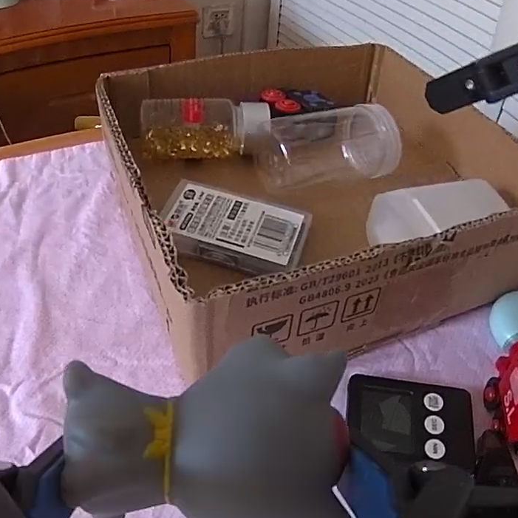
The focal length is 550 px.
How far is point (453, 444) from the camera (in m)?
0.25
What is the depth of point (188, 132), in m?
0.38
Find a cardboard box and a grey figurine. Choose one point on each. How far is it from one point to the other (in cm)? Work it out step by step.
Cardboard box: at (351, 296), depth ≈ 25.6 cm
Grey figurine: at (248, 453), depth ≈ 12.1 cm
Difference in the image plane ≈ 6.8 cm
Depth difference = 25.6 - 12.1 = 13.5 cm
Straight-line distance = √(difference in the image plane² + depth difference²) = √(6.8² + 13.5²) = 15.1 cm
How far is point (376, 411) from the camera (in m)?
0.27
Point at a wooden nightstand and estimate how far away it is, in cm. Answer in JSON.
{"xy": [43, 53], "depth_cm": 81.4}
